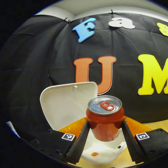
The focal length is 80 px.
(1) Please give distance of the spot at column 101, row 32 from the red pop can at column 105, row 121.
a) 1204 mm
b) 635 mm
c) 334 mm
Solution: b
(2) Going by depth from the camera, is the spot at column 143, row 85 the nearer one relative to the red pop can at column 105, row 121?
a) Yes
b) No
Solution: b
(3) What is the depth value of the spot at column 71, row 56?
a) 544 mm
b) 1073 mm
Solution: a
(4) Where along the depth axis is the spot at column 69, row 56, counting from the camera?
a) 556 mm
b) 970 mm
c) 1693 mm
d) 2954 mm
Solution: a
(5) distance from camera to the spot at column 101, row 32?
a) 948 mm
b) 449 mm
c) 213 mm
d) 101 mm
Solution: b
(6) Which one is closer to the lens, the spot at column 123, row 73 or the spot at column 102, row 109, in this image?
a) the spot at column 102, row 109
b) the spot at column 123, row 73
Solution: a
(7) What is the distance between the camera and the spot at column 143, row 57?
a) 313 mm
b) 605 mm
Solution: a
